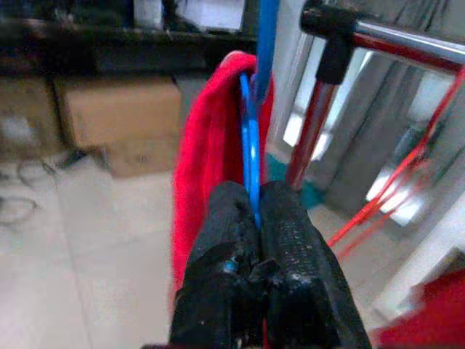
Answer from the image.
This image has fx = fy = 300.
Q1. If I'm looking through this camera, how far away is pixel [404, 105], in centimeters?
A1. about 102 cm

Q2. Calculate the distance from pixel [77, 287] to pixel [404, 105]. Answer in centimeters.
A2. about 126 cm

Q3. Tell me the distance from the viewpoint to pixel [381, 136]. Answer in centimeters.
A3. about 109 cm

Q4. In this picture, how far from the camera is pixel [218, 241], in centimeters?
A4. about 7 cm

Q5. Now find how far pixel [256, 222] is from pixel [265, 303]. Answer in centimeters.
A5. about 2 cm

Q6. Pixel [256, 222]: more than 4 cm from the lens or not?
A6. yes

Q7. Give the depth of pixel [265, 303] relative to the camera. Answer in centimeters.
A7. about 6 cm

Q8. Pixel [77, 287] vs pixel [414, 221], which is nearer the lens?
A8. pixel [77, 287]

